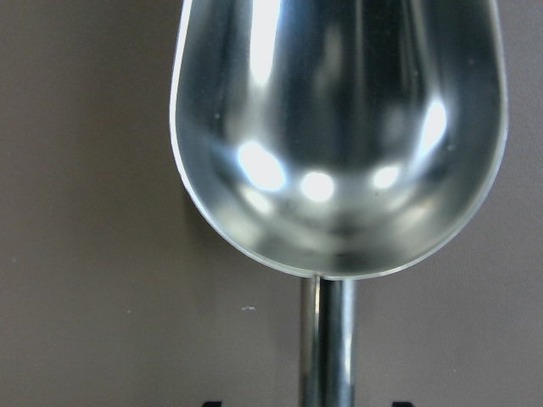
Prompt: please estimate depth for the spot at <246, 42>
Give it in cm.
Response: 13.2 centimetres

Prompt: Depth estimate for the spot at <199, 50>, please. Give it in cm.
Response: 13.0 centimetres

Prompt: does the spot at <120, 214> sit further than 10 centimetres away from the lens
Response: yes

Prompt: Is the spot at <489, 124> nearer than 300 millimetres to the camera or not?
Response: yes

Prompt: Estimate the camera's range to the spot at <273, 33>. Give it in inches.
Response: 5.2 inches

